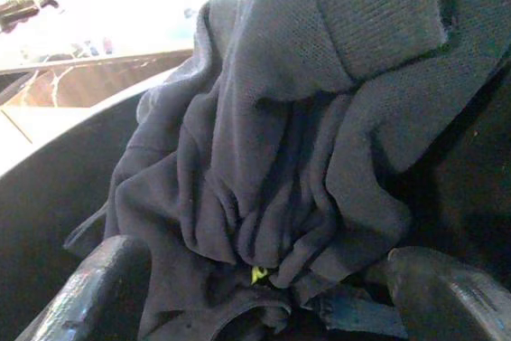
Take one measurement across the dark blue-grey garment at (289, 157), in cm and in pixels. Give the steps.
True size ≈ 12.1 cm
Edges: (163, 85), (407, 225)
Size in the image = sqrt((407 - 163)^2 + (225 - 85)^2) = 281 px
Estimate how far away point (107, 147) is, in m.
0.23
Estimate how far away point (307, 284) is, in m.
0.21
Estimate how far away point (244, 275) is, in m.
0.20
